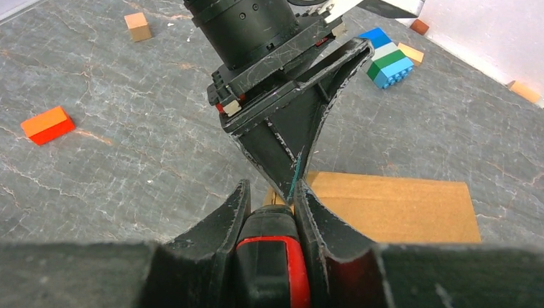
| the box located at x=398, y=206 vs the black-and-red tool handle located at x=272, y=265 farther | The box |
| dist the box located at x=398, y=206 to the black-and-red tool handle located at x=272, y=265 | 19.8 cm |
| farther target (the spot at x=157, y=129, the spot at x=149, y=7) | The spot at x=149, y=7 |
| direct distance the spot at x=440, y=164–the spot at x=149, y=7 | 56.0 cm |
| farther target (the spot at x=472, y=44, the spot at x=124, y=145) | The spot at x=472, y=44 |
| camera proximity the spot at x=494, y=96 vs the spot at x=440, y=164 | The spot at x=440, y=164 |
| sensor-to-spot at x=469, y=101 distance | 54.6 cm |
